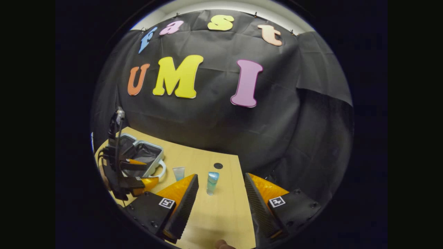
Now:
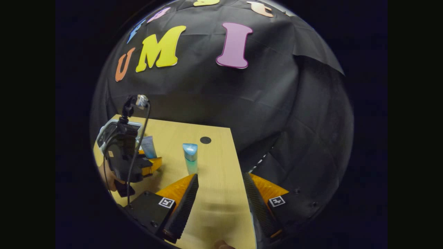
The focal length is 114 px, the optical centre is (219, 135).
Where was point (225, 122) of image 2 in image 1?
[235, 150]
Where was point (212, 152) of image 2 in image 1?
[223, 176]
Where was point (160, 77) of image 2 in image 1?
[178, 106]
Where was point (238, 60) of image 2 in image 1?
[249, 99]
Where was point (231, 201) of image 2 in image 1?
[237, 213]
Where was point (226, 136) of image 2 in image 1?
[234, 162]
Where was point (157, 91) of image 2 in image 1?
[176, 119]
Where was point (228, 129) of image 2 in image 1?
[236, 156]
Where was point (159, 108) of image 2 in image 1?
[176, 133]
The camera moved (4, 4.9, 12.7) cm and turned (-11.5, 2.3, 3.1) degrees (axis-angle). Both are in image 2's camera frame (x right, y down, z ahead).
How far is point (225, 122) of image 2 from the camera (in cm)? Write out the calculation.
Match in image 1: (235, 150)
Lens distortion: small
Corrected for the turn = (235, 150) rotated by (11.5, -2.3, -3.1) degrees = (230, 126)
Shift in x = 230 − 225 = 5 px, too small to triangulate
Depth ≈ 71.0 cm
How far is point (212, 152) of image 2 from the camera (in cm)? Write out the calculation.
Match in image 1: (223, 176)
Lens distortion: too large to triangulate
Depth ≈ 50.1 cm
